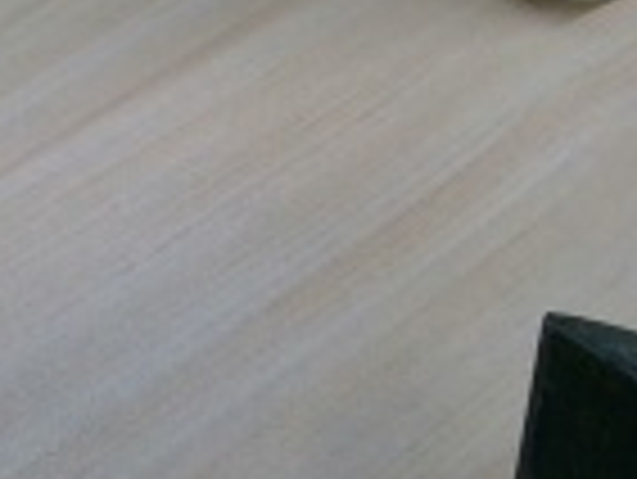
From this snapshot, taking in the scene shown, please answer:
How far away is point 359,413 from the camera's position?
0.147 metres

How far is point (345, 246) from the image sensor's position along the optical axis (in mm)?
164

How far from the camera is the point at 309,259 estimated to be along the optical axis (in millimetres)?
161

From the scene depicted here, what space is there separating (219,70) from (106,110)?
2.3 centimetres

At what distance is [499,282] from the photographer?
165 millimetres

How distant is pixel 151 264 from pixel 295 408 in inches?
1.28

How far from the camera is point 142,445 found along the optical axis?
5.41 inches

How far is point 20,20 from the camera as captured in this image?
0.589ft

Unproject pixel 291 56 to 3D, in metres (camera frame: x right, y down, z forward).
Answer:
(-0.006, -0.033, 0.186)

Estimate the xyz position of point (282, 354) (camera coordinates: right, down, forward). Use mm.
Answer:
(-6, 17, 150)

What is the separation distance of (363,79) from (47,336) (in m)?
0.077

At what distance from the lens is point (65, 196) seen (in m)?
0.159

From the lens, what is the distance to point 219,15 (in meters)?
0.189

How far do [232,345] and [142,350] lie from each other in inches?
0.54

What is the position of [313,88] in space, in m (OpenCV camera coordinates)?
(-0.002, -0.027, 0.183)

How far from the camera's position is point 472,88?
0.189 metres

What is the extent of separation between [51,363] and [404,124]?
77 millimetres
